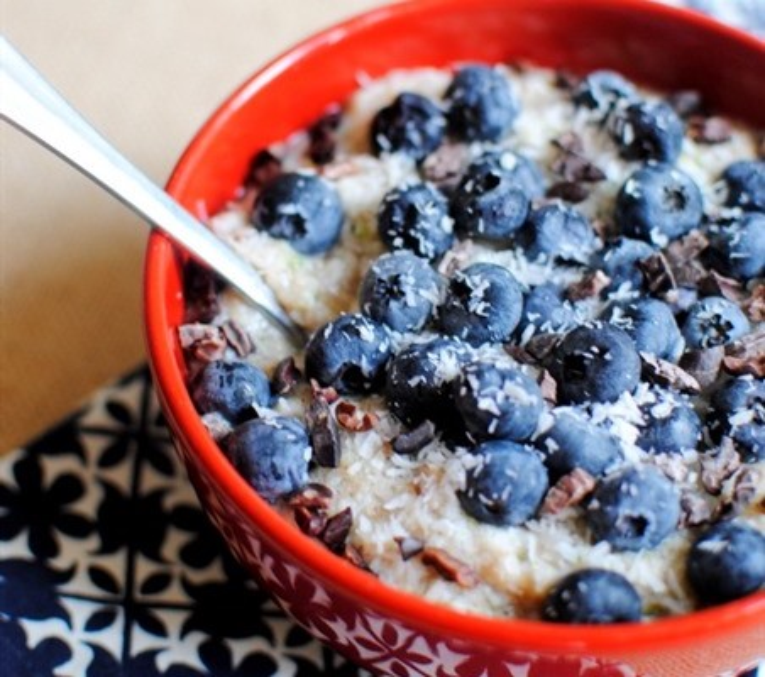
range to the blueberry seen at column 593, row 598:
12 inches
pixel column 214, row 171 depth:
14 inches
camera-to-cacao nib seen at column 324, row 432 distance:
13 inches
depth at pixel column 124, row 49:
17 inches
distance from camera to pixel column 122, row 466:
15 inches
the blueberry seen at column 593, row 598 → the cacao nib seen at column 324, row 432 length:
2 inches
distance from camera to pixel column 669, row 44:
15 inches
